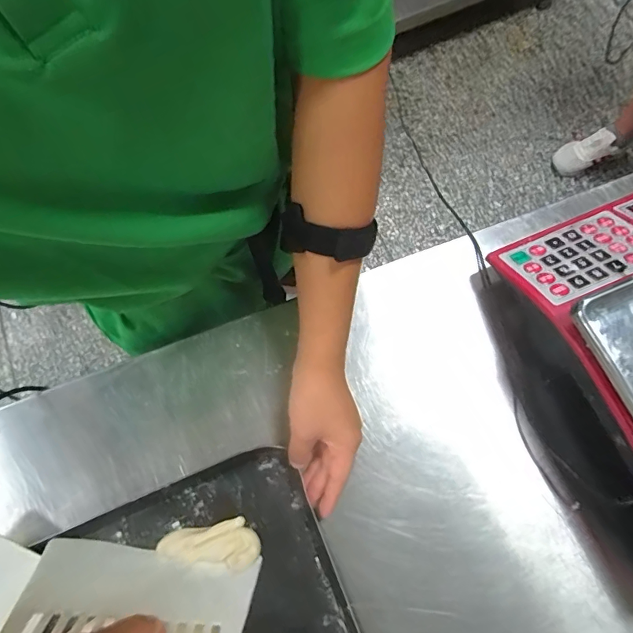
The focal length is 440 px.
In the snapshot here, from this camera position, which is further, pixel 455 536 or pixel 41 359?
pixel 41 359

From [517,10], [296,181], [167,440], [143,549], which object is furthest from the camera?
[517,10]

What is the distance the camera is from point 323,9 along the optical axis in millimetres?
225

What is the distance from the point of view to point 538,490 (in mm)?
392

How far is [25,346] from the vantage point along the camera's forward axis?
125.8 centimetres

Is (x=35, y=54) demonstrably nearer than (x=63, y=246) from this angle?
Yes

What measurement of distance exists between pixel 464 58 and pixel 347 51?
1538 millimetres

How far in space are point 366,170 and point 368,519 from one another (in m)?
0.294

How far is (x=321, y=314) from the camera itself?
326mm

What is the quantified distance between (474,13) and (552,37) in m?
0.279

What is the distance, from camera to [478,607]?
14.53 inches

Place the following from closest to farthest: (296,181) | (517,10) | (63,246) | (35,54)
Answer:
(35,54) < (63,246) < (296,181) < (517,10)

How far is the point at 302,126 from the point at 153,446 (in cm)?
31.1

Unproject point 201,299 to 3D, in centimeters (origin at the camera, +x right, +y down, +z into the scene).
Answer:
(-11.2, -1.7, 42.6)

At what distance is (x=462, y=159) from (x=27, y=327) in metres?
1.399

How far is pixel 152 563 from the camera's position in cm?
36.3

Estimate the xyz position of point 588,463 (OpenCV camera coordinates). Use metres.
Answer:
(0.247, 0.134, 0.399)

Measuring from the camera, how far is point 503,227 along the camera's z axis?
18.21 inches

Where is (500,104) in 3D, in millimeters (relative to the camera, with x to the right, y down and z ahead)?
(603, -694, 1435)

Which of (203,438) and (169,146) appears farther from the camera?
(203,438)

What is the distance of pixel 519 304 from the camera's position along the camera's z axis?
0.404 meters

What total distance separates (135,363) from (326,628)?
11.47 inches

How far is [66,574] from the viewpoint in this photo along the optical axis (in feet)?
1.124
